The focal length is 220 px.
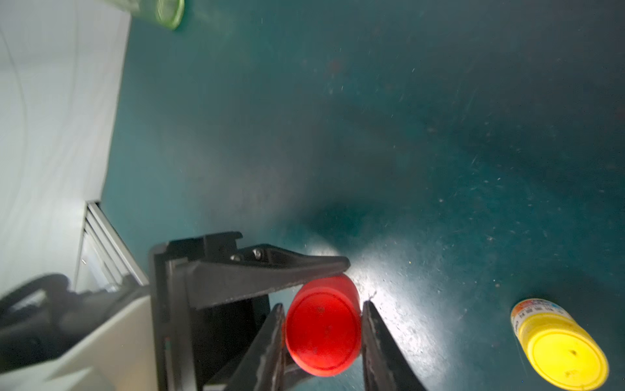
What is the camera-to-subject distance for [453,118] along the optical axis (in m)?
0.172

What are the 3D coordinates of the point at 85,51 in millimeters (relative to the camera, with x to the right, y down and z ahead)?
(-393, -219, 369)

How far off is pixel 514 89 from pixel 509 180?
2.34 inches

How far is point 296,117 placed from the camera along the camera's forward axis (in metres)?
0.236

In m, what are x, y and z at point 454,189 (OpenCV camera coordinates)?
(0.109, -0.001, 0.174)

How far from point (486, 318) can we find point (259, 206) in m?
0.235

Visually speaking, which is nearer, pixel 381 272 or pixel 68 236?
pixel 381 272

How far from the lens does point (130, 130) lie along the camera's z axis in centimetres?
40.2

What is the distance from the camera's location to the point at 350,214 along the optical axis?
214 mm

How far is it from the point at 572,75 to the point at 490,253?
122 mm

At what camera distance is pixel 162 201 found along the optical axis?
365mm

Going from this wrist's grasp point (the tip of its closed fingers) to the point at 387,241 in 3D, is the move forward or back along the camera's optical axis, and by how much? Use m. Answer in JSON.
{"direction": "forward", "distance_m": 0.104}

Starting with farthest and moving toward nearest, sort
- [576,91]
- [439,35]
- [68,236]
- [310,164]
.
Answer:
[68,236] → [310,164] → [439,35] → [576,91]

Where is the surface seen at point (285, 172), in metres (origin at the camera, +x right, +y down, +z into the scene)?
(-0.036, -0.020, 0.247)

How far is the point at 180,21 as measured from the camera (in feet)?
1.043

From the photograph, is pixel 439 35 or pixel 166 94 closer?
pixel 439 35

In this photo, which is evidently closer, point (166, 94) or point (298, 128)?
point (298, 128)

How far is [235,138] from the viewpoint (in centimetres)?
28.0

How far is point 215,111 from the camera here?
29.4 centimetres

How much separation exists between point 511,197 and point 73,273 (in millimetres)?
851

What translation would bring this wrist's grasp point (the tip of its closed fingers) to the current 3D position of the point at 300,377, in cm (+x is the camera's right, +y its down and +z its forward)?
(-1.0, 4.2, 2.1)

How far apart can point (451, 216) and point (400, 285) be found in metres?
0.071

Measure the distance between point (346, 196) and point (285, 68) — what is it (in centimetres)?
14.6

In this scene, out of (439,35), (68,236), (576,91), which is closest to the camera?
(576,91)

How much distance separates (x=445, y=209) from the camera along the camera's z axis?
0.177 m

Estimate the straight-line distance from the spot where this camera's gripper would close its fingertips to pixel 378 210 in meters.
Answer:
0.125

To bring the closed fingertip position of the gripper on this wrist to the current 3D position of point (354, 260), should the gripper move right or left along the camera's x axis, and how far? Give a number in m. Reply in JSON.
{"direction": "right", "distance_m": 0.035}
